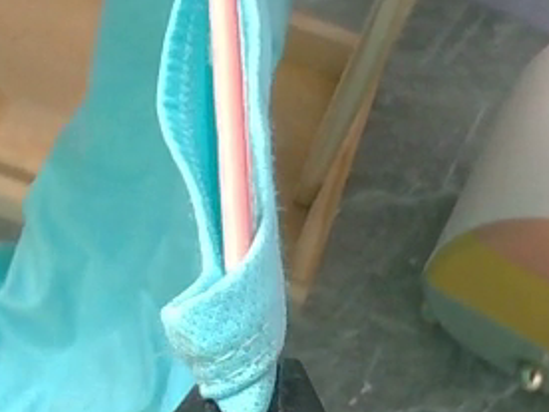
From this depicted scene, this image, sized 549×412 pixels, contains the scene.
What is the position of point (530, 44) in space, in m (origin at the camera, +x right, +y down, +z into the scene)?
(0.242, -0.151, 0.748)

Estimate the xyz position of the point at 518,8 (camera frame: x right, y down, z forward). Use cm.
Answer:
(23.0, -18.4, 75.0)

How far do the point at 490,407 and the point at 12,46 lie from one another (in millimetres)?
485

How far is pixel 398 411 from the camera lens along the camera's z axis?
0.60 meters

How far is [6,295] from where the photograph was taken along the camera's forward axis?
1.803 feet

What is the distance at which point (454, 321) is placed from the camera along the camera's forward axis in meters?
0.56

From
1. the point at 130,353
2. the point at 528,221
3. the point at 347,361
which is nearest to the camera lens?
the point at 528,221

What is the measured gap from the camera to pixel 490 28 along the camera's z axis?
2.452 ft

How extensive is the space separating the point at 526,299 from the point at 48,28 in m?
0.44

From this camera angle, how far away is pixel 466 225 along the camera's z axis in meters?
0.47

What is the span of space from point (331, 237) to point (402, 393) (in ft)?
0.45

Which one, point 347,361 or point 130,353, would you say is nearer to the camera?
point 130,353

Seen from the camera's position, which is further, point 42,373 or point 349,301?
point 349,301

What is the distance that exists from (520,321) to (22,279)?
1.122 feet

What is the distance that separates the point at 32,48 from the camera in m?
0.66

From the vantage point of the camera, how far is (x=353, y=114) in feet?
1.68

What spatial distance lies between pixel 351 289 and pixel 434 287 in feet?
0.33

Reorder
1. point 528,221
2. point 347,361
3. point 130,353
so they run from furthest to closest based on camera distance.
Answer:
point 347,361 → point 130,353 → point 528,221

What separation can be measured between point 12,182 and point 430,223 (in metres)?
0.34

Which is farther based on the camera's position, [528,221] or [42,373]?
[42,373]

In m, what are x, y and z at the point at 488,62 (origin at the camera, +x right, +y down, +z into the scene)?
(0.198, -0.131, 0.733)

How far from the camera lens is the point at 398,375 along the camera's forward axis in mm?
607

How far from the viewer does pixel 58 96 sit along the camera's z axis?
648 millimetres
